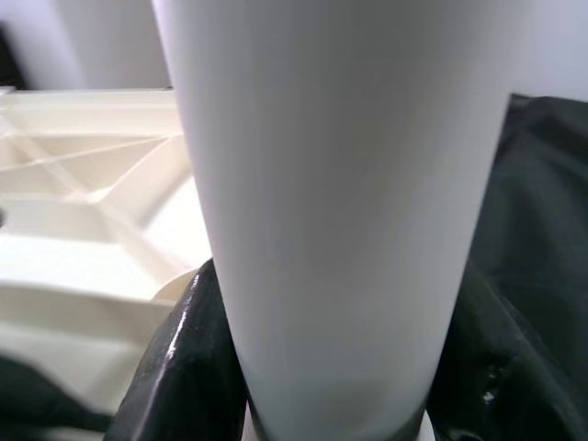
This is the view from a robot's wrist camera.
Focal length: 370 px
Estimate the distance from the camera to the surface at (363, 366).
A: 5.4 cm
B: 3.7 cm
A
The surface at (240, 368) is how far from the camera?
A: 6.2 cm
B: 4.1 cm
C: 2.7 cm
D: 1.8 cm
A
camera to the surface at (257, 415) distance pls
A: 6.4 cm
B: 3.8 cm
A
Can you tell how far the surface at (478, 186) is from the camera?
A: 10.8 cm
B: 5.3 cm
B
Is the surface at (272, 371) less than 4 cm from the camera?
A: Yes
B: No
B
What's the distance to the surface at (523, 351) from the camera position?
A: 5.6 cm
B: 2.6 cm
A
How far into the scene is the surface at (225, 275), counting from the camera?
A: 22.5 cm
B: 2.6 cm
C: 11.0 cm
D: 5.4 cm
D
What is the direct line distance between the surface at (272, 371) and the surface at (225, 275)?
A: 3.4 cm
B: 1.7 cm
B
